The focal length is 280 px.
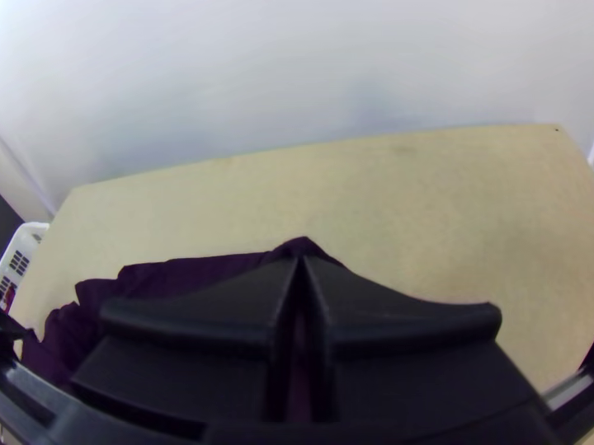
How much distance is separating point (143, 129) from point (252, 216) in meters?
0.401

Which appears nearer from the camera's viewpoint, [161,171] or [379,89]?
[379,89]

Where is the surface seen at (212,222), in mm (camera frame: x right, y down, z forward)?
(-123, 2, 400)

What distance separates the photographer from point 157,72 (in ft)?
1.469

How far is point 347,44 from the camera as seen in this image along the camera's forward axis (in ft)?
1.234

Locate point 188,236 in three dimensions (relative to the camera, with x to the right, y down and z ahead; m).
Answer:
(-0.160, 0.023, 0.399)

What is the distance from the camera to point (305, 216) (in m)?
0.360

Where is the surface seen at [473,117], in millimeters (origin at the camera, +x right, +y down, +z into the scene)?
(335, -189, 431)

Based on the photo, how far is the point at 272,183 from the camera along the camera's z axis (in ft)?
1.362

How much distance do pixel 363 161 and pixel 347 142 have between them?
0.056 meters

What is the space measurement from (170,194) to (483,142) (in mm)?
528

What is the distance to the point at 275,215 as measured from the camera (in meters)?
0.374

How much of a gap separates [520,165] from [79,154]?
1.039 metres

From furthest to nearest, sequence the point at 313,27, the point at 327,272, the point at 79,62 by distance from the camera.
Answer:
the point at 79,62 > the point at 313,27 > the point at 327,272

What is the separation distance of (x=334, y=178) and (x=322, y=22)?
0.244 metres

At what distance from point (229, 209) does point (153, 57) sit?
1.108 feet

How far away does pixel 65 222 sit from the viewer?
0.564m

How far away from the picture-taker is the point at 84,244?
473 mm

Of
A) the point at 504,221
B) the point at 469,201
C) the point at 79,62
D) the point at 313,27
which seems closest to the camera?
the point at 504,221

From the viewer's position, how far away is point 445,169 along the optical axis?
0.336m

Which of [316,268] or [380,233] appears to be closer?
[316,268]

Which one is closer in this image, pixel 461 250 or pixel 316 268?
pixel 316 268

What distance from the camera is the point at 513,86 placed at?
0.362 meters
